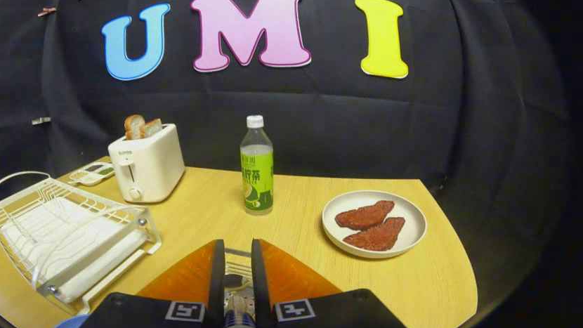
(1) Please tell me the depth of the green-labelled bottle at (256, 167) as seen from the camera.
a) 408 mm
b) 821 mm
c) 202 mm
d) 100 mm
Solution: a
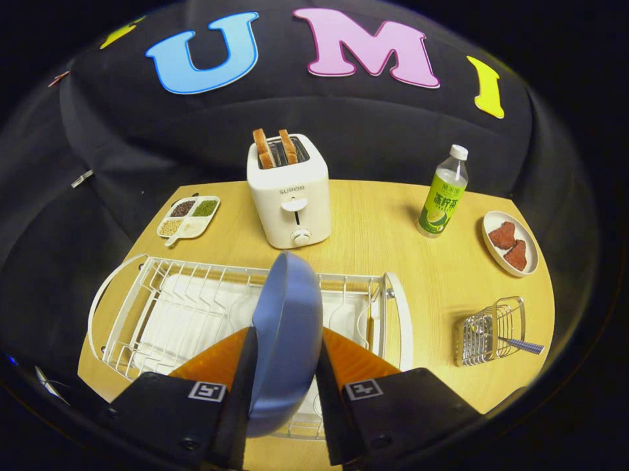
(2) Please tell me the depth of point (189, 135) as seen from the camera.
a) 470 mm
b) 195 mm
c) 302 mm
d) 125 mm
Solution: a
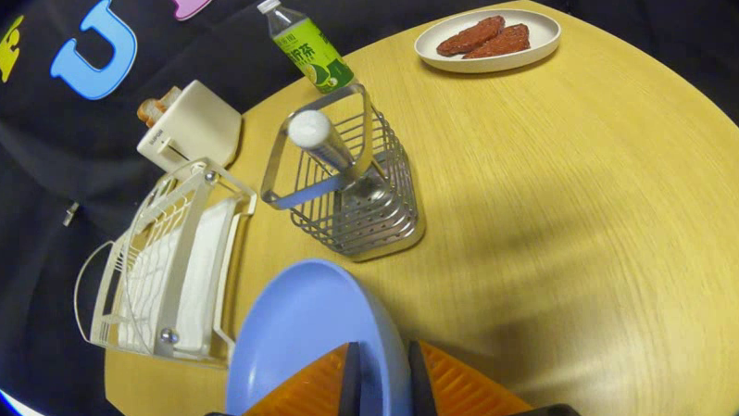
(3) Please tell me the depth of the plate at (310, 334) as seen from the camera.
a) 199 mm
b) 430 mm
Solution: a
